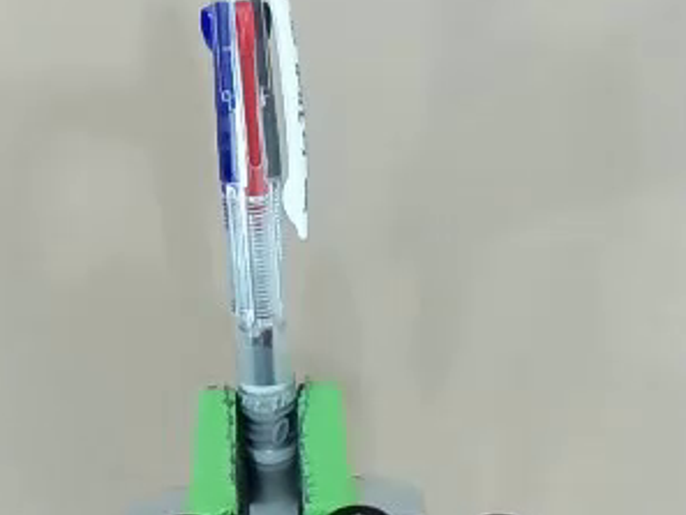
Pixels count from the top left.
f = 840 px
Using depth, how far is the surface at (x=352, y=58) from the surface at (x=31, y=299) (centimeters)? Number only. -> 10.3
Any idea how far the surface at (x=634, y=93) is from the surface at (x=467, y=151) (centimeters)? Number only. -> 5.0
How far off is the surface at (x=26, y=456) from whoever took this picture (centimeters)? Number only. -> 21.6
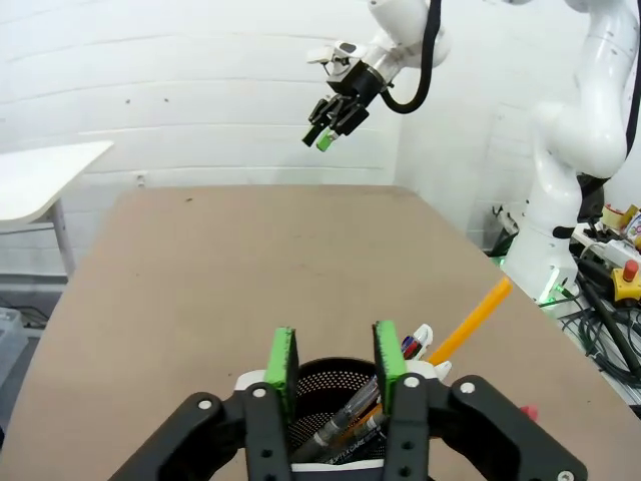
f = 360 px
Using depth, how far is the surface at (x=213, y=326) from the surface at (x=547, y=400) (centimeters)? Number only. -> 33.9
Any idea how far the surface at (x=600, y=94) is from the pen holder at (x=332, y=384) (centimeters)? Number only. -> 60.5
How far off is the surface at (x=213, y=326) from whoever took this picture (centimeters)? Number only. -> 34.5
